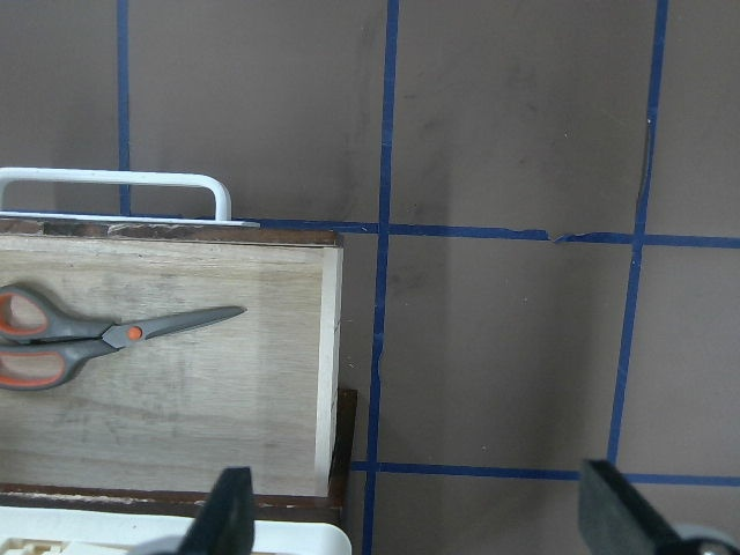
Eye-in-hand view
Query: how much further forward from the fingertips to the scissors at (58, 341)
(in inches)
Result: Close to 8.9 in.
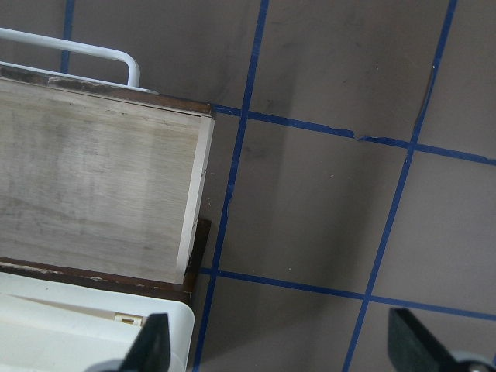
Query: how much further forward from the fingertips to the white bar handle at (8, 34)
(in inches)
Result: Close to 7.2 in.
